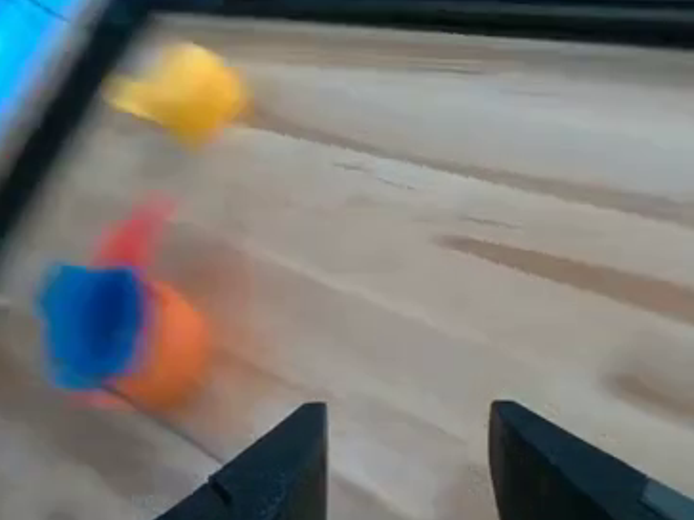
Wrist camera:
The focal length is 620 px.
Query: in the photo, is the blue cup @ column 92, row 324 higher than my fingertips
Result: yes
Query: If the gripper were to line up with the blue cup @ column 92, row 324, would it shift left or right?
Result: left
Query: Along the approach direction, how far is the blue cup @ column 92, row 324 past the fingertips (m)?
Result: approximately 0.26 metres
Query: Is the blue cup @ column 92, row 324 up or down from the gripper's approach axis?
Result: down
